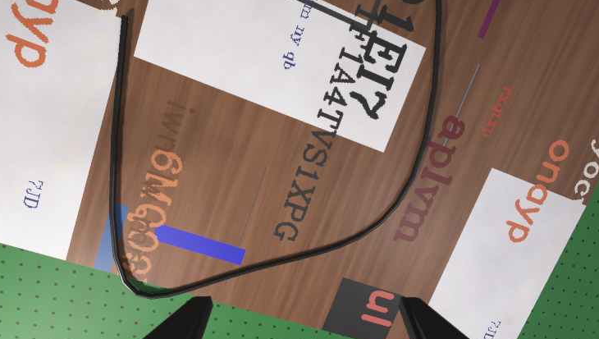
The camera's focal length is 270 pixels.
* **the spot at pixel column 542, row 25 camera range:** 188 mm.
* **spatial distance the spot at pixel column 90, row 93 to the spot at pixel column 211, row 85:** 73 mm.
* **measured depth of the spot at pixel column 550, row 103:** 195 mm.
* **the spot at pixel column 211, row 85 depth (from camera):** 171 mm.
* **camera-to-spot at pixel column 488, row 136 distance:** 194 mm.
